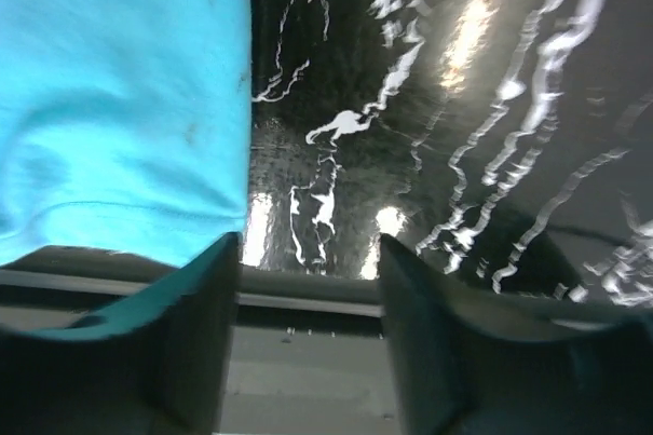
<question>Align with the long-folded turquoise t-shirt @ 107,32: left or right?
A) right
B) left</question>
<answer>B) left</answer>
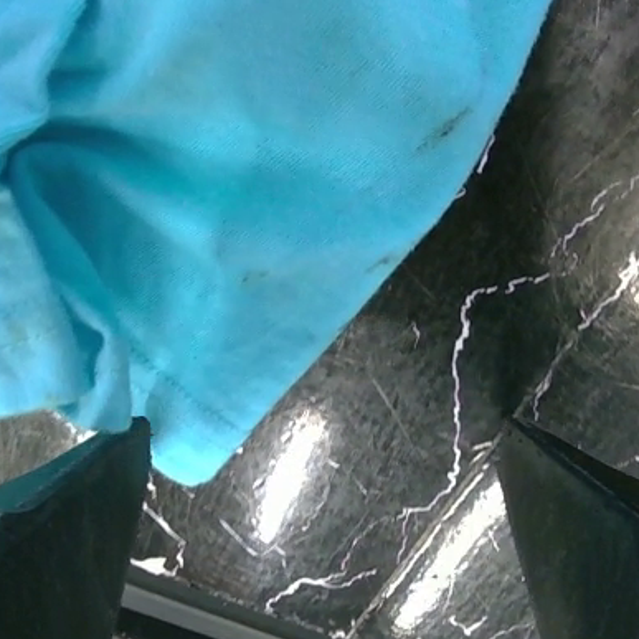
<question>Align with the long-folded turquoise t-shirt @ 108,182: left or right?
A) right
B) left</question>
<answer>B) left</answer>
